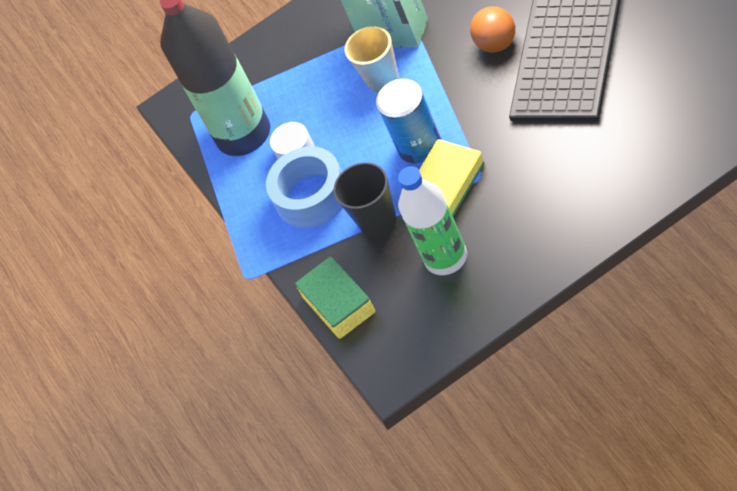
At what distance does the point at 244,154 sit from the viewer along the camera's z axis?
3.023m

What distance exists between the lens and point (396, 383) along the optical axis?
2731 mm

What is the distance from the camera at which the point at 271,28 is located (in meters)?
3.154

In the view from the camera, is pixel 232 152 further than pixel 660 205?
Yes

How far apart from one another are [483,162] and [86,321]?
1243 mm

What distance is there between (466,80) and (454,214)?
0.788ft

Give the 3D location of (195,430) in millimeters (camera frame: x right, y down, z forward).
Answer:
(-312, 333, 3673)

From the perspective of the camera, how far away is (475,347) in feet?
8.948

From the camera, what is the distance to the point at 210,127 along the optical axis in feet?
9.780

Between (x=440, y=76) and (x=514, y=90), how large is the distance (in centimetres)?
12.9

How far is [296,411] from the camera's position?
3.635m

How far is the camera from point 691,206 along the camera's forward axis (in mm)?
2775

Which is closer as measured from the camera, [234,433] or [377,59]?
[377,59]

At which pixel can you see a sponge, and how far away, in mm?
(335, 297), 2792 mm

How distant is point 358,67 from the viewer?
296.3 cm

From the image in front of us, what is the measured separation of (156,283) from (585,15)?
123.3 cm

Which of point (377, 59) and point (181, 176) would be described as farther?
point (181, 176)

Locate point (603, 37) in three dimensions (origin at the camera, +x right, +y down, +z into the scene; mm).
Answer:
(340, -300, 2938)
